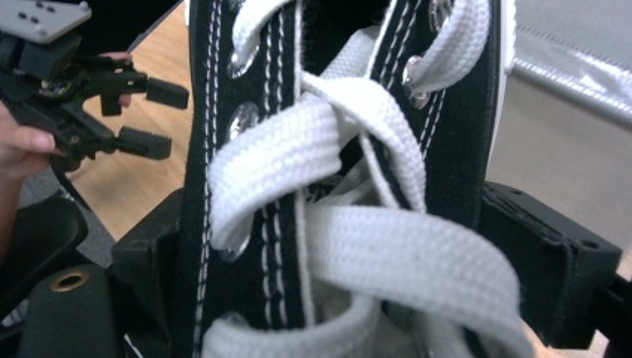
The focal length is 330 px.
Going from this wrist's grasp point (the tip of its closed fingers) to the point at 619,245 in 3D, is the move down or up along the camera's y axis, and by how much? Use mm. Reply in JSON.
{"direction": "down", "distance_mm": 51}

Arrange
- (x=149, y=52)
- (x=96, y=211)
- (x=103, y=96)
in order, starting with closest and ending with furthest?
(x=103, y=96)
(x=96, y=211)
(x=149, y=52)

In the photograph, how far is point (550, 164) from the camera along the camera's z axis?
310 mm

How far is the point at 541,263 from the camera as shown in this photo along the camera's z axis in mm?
69

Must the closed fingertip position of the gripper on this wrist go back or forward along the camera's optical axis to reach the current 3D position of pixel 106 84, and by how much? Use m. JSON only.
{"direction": "forward", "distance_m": 0.187}

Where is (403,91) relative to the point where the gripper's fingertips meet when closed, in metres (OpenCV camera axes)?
(0.009, -0.024, -0.046)

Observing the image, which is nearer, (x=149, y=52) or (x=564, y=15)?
(x=564, y=15)

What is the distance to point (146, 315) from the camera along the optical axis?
2.59 inches

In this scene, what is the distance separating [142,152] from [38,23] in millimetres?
114

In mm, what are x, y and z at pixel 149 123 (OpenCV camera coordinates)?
(-229, -77, 446)

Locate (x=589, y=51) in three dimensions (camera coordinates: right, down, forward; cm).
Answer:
(28.8, -13.3, 33.8)

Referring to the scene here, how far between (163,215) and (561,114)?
1.257 feet

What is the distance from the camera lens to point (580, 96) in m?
0.325

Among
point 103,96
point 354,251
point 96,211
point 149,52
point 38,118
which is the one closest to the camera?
point 354,251

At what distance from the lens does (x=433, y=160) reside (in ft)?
0.241

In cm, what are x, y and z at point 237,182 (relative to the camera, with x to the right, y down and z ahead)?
(-1.3, 0.1, 5.2)

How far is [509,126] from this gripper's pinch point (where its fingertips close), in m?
0.296

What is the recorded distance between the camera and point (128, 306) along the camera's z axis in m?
0.066

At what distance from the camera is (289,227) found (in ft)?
0.168

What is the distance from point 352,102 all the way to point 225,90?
0.024m

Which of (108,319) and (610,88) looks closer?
(108,319)

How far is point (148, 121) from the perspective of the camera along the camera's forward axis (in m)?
0.448

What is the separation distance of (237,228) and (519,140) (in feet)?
1.150

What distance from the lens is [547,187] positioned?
0.304 metres

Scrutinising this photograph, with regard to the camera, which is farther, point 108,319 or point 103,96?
point 103,96

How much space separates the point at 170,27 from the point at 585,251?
58.0cm
